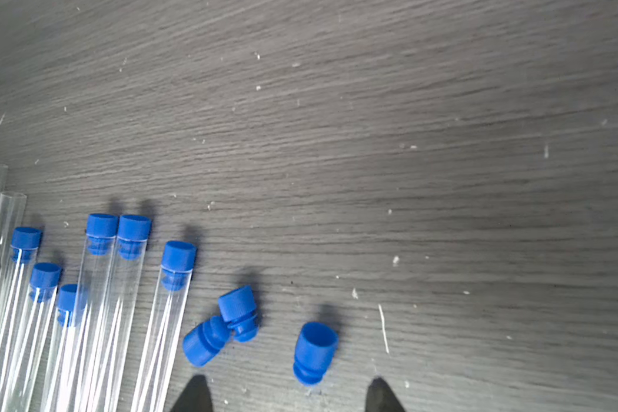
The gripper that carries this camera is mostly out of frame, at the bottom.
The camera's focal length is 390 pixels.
camera to the blue stopper at pixel [318, 339] distance pls
Give it in mm. Use a full sentence. Answer: In this image, the depth of the blue stopper at pixel [318, 339] is roughly 156 mm.
how far is the hand from the test tube at pixel [165, 324] at the finger tips
Give it in mm. Use a full sentence. Answer: The gap from the gripper tips to the test tube at pixel [165, 324] is around 140 mm.
